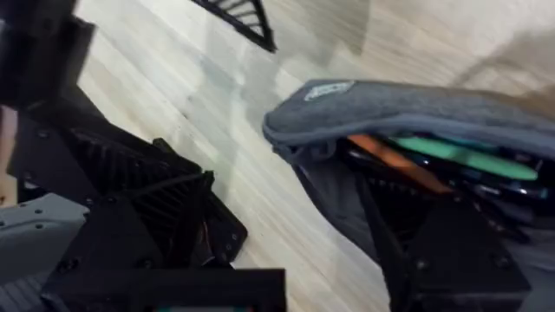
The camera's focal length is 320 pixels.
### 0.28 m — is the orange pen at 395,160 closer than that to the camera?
Yep.

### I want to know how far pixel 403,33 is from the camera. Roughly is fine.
Approx. 0.25 m.

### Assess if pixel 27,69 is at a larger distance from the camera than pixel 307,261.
Nope.

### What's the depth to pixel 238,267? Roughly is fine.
Approx. 0.43 m.

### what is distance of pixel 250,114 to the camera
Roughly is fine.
Approx. 0.36 m.

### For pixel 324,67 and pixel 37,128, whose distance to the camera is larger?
Pixel 324,67.

